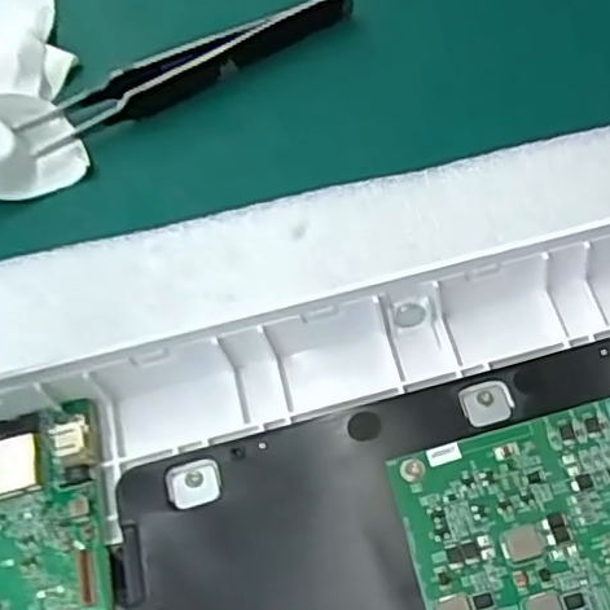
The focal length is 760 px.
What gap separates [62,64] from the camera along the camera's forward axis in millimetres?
299

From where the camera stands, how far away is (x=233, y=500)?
172mm

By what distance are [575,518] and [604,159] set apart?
120 mm

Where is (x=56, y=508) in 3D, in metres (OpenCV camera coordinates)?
(-0.055, 0.046, 0.180)

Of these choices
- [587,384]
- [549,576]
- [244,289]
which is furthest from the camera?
[244,289]

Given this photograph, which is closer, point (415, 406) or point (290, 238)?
point (415, 406)

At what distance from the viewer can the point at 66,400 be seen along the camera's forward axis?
19.9 centimetres

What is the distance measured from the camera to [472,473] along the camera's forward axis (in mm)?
158

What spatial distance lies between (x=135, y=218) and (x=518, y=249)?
13.6 cm

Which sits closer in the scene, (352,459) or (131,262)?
(352,459)

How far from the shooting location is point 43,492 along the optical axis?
184mm

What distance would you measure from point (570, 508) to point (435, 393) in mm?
44

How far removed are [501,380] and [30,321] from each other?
128 millimetres

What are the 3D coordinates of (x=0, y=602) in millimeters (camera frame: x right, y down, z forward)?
(-64, 64, 169)

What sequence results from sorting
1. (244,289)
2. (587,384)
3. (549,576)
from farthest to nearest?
1. (244,289)
2. (587,384)
3. (549,576)

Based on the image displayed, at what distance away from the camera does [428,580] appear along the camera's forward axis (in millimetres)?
146

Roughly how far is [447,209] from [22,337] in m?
0.119

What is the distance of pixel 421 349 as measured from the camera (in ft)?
0.640

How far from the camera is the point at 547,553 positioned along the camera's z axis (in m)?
0.142

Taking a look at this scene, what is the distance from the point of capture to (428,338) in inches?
7.70

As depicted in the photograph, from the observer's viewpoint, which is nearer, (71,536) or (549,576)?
(549,576)

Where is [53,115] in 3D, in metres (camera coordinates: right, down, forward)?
(-0.076, -0.056, 0.285)
